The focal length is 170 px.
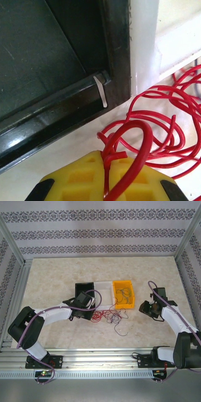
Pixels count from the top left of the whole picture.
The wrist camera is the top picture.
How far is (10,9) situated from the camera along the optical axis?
0.105 m

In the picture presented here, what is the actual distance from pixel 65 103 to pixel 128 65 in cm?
3.2

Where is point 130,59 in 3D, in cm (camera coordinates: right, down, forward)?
(1.2, -1.7, 6.7)

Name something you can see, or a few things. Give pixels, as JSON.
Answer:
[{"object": "red cable", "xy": [142, 138]}]

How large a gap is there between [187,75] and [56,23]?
10.4 cm

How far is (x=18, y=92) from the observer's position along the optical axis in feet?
0.351

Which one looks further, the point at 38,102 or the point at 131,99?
the point at 131,99

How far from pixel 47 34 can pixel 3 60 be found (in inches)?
1.26

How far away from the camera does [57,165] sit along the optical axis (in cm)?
11.4

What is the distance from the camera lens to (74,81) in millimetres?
113

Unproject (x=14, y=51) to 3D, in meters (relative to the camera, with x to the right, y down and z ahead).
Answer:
(-0.054, -0.031, 0.106)

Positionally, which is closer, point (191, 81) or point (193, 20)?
point (193, 20)

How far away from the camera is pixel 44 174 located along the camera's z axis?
112mm

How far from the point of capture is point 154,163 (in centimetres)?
12.5

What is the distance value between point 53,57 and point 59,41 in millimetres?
12

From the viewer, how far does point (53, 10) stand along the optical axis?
4.20 inches

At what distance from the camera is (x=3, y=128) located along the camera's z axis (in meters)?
0.067
